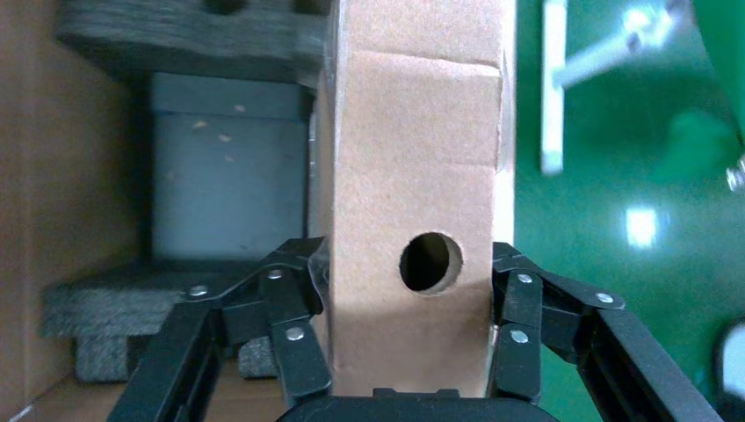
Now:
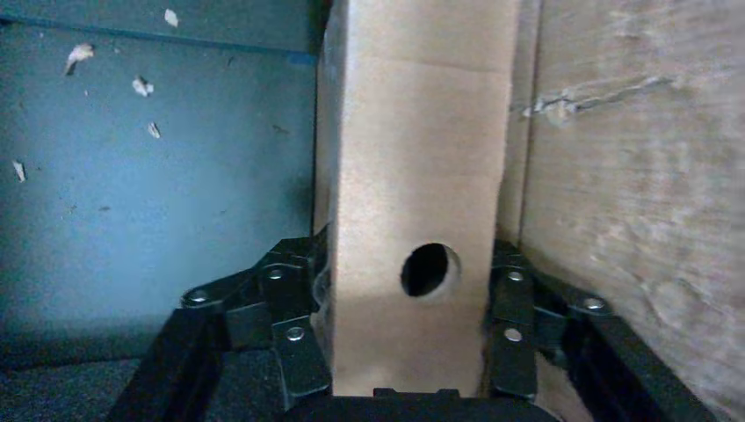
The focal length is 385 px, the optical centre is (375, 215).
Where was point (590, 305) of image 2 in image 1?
on the gripper
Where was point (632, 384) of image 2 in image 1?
on the gripper
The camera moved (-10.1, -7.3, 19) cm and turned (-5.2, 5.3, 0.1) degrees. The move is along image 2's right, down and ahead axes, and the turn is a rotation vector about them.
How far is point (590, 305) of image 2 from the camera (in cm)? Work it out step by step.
Same point in image 1: it moves with the camera, so can't triangulate
Estimated depth ≈ 10.5 cm
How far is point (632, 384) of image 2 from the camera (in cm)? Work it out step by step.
Same point in image 1: it moves with the camera, so can't triangulate
Estimated depth ≈ 8.3 cm
